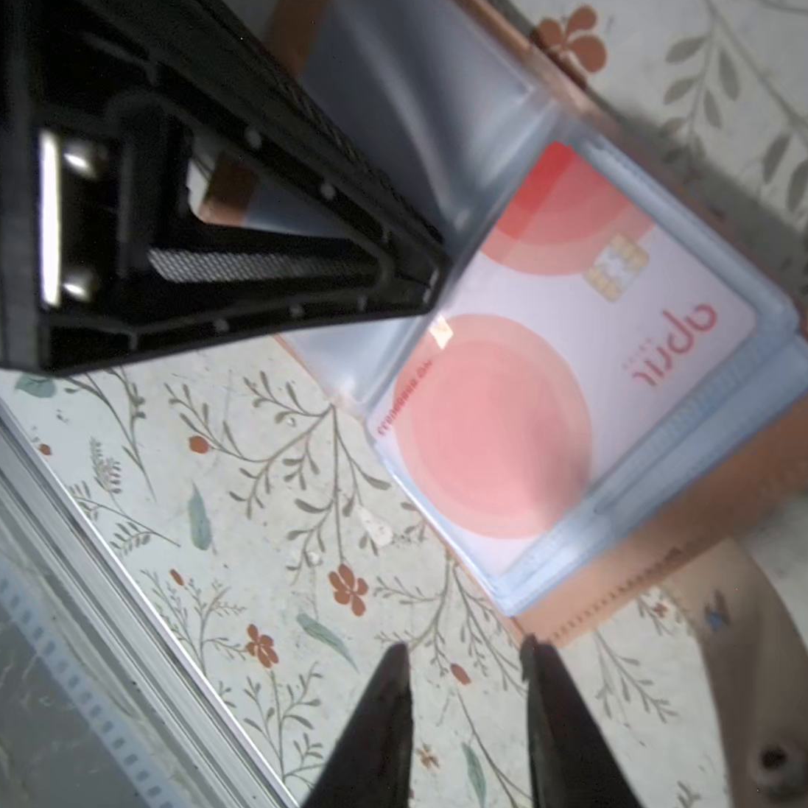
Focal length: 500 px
Left or right of the gripper: the card holder located at (746, 495)? -> right
fingertips to the card holder located at (746, 495), forward component along the tool axis only (inches)? -> 0.9
In the end effector frame, what up/down move lines me up with the card holder located at (746, 495) (inches)? Use signs: + is down. -> -0.9
